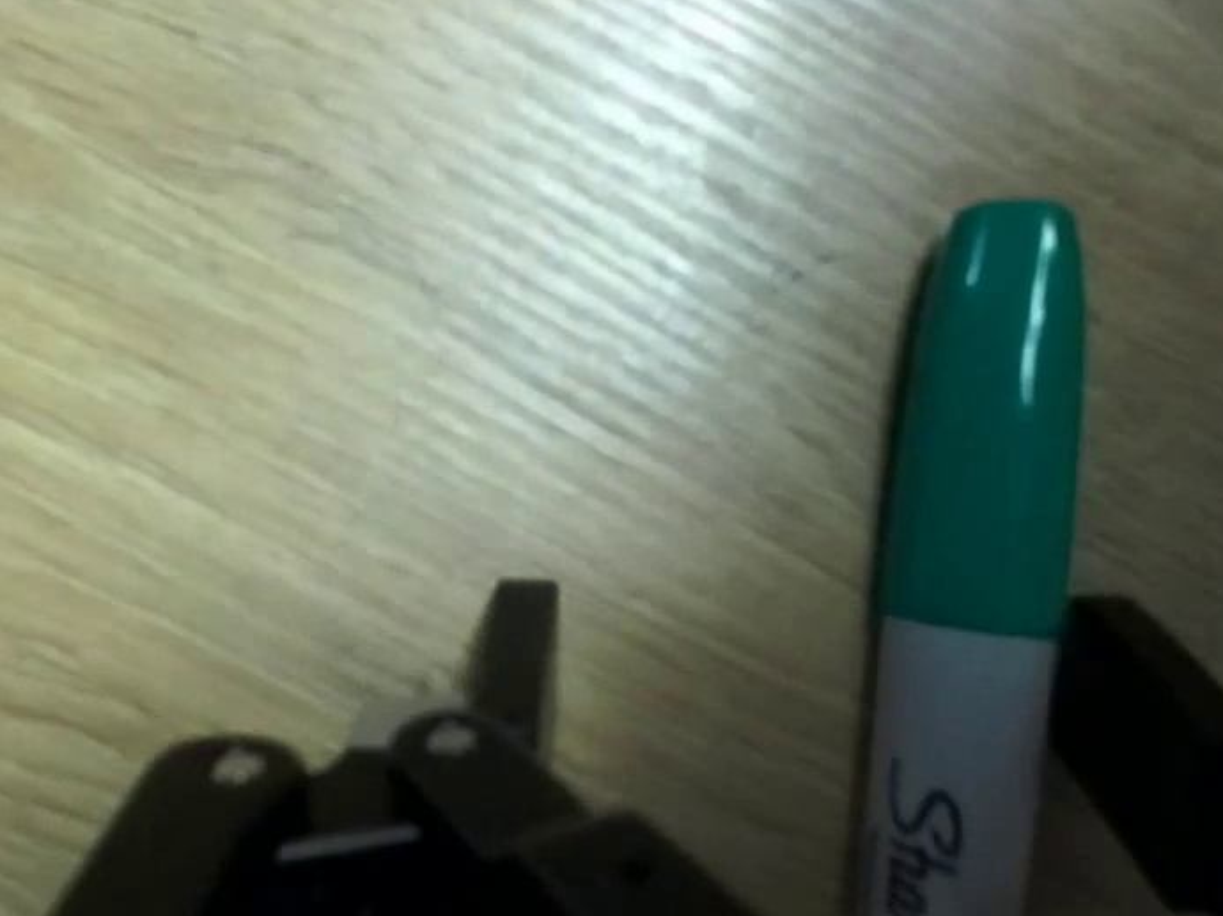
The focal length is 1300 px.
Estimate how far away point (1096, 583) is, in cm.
16.5
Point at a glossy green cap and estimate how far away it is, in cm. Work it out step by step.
Position in the image: (973, 566)
Edge pixels: (968, 629), (1004, 202)
Span in the image = sqrt((1004 - 968)^2 + (629 - 202)^2) = 429 px
Actual span ≈ 5.0 cm
Distance from the camera = focal length * actual span / span in the image = 1300 * 5.0 / 429 = 15.2 cm
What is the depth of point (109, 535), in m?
0.161
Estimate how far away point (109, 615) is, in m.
0.161
